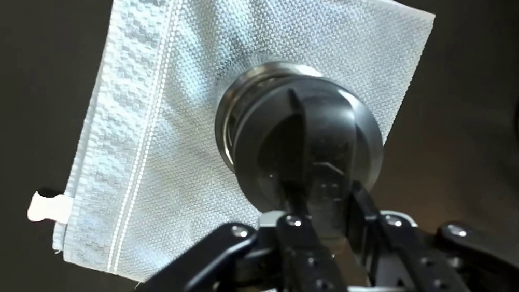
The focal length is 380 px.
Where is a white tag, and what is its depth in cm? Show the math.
Position in the image: (49, 208)
Endpoints: (29, 206), (70, 210)
Apparent span = √((70 - 29)² + (210 - 206)²) = 41 px
True span ≈ 4.6 cm
Distance from the camera = focal length · true span / apparent span = 380 · 4.6 / 41 = 42.6 cm
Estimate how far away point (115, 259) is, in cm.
47.2
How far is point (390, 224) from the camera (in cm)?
12.7
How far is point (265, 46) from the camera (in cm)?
40.8
